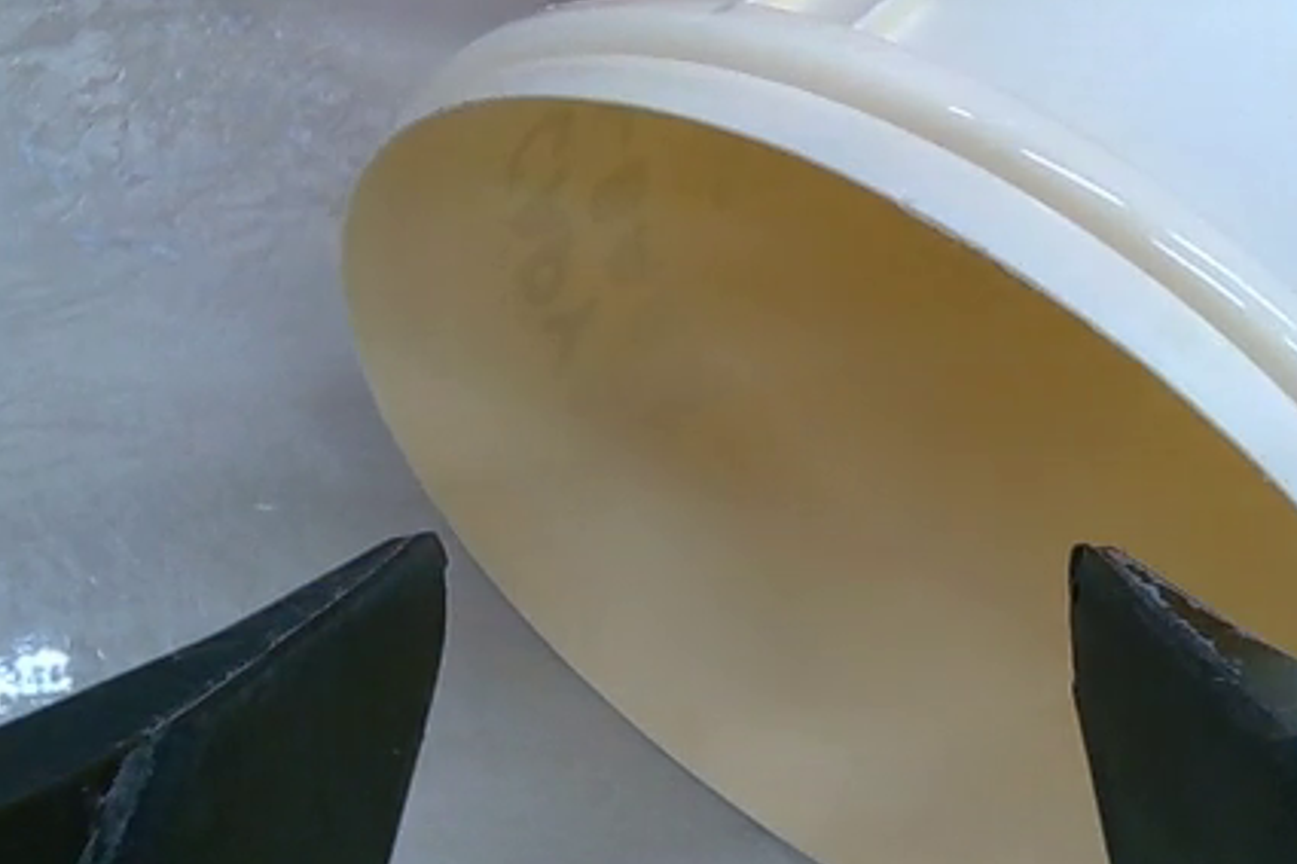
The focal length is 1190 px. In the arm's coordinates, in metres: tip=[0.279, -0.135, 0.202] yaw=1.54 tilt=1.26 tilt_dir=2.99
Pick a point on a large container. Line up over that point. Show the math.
Large container: pixel (1228, 29)
Going straight down, the gripper lands at: (510, 723)
Error right in the picture: about 0.055 m
Error up in the picture: about 0.074 m
Picture right, in the arm's axes = (cos(yaw), sin(yaw)) = (cos(1.54), sin(1.54)) = (0.031, 1.000)
Picture up, in the arm's axes = (-sin(yaw), cos(yaw)) = (-1.000, 0.031)
Move = error right * picture right + error up * picture up = 0.055 * (0.031, 1.000) + 0.074 * (-1.000, 0.031) = (-0.072, 0.057) m
Target = tip + move = (0.279, -0.135) + (-0.072, 0.057) = (0.207, -0.078) m
Length of the move = sqrt((-0.072)^2 + 0.057^2) = 0.092 m
Already lined up (within 0.02 m)? 0.092 >= 0.02, so no
